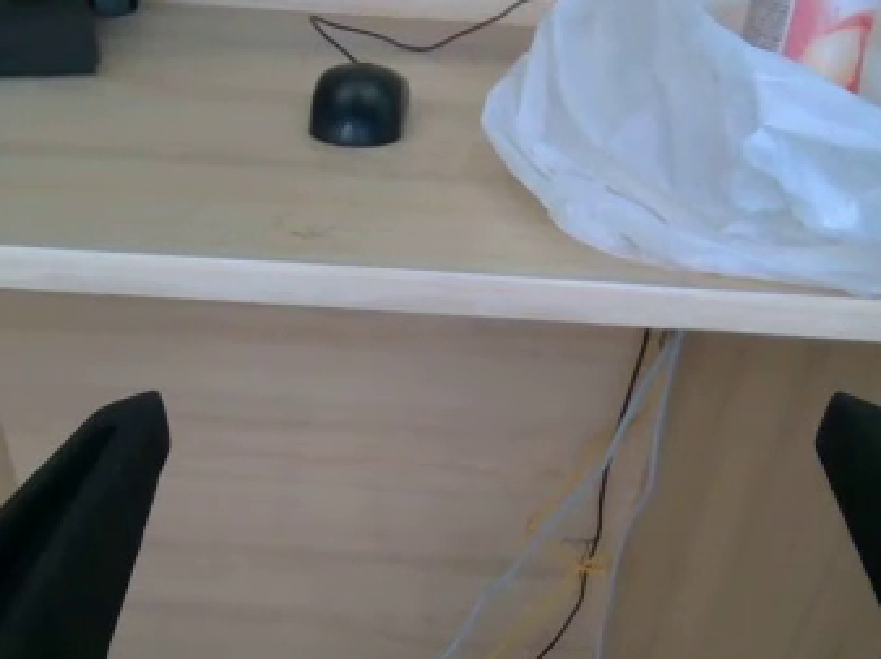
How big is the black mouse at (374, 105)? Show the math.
Real span ≈ 4.9 cm
Endpoints: (314, 105), (407, 105)
Span in the image = 407 − 314 = 93 px
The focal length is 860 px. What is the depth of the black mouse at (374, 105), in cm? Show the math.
Depth = focal length × real span / span in the image = 860 × 4.9 / 93 = 45.3 cm
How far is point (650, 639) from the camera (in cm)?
89.4
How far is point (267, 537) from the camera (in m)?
1.030
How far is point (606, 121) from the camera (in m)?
0.335
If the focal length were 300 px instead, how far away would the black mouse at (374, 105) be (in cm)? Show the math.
Depth = focal length × real span / span in the image = 300 × 4.9 / 93 = 15.8 cm
